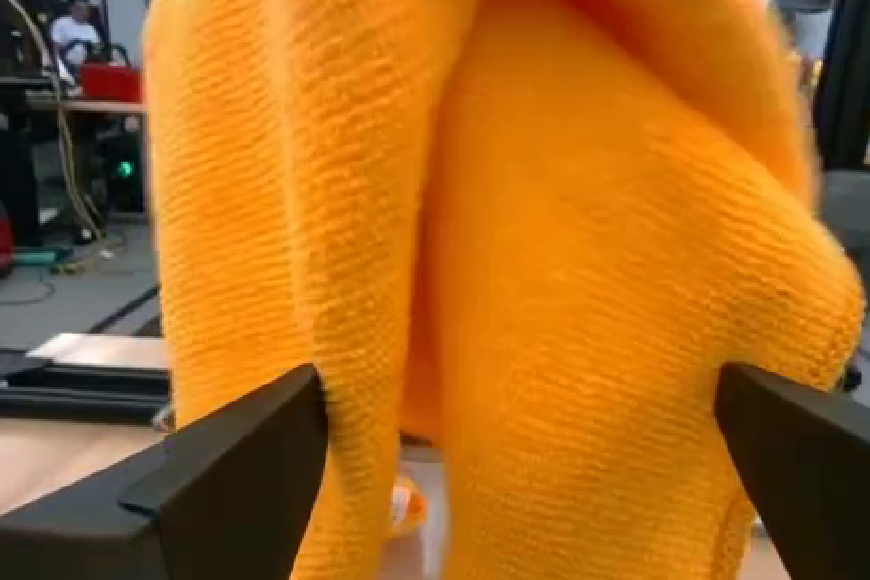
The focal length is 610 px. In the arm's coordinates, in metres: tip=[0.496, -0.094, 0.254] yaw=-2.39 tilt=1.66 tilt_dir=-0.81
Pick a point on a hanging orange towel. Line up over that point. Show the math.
Hanging orange towel: at (502, 233)
Spot straight below the gripper: (526, 401)
Offset right in the image ~ -0.007 m
Offset up in the image ~ 0.006 m
Image right, in the arm's axes = (cos(yaw), sin(yaw)) = (cos(-2.39), sin(-2.39)) = (-0.731, -0.683)
Image up, in the arm's axes = (-sin(yaw), cos(yaw)) = (0.683, -0.731)
Move = offset right * image right + offset up * image up = -0.007 * (-0.731, -0.683) + 0.006 * (0.683, -0.731) = (0.009, 0.000) m
New position = tip + move = (0.496, -0.094) + (0.009, 0.000) = (0.505, -0.094) m
Length of the move = sqrt(0.009**2 + 0.000**2) = 0.009 m
Already lined up (within 0.02 m)? 0.009 < 0.02, so yes
